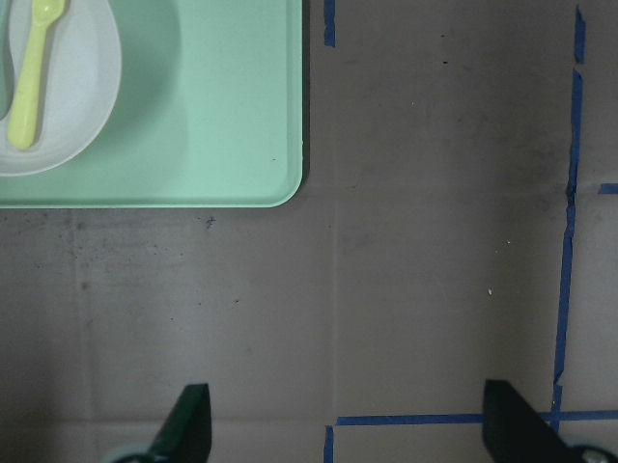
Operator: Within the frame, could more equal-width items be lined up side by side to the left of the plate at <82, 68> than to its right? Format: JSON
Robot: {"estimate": "no"}
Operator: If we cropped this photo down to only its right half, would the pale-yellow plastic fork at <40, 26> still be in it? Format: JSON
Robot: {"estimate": "no"}
